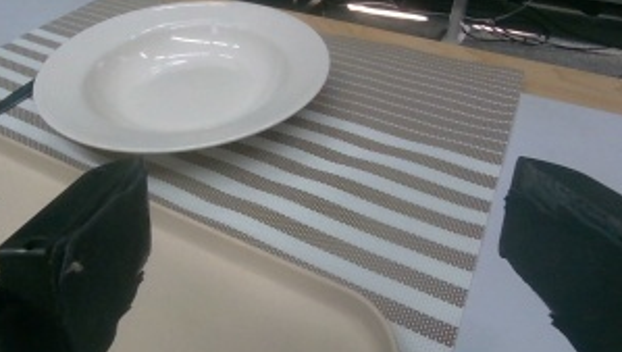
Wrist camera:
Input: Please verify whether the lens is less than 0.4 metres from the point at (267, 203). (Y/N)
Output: Y.
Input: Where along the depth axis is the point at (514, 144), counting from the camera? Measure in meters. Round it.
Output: 0.32
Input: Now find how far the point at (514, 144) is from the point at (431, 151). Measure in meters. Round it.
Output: 0.06
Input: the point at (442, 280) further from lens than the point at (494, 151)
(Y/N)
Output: N.
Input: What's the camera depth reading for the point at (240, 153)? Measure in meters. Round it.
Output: 0.31
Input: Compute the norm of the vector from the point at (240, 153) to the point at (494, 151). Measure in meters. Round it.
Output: 0.17
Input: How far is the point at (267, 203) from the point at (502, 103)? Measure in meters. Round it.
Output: 0.20
